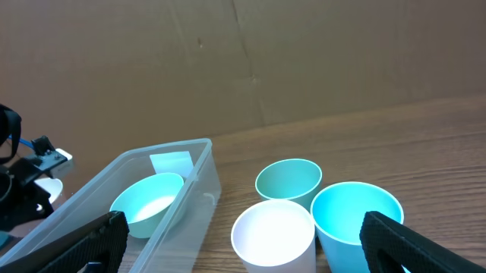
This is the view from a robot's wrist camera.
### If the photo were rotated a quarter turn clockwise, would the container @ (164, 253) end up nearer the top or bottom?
Top

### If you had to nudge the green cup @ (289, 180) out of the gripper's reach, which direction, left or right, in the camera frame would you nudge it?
Right

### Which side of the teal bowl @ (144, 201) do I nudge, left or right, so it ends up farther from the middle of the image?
Right

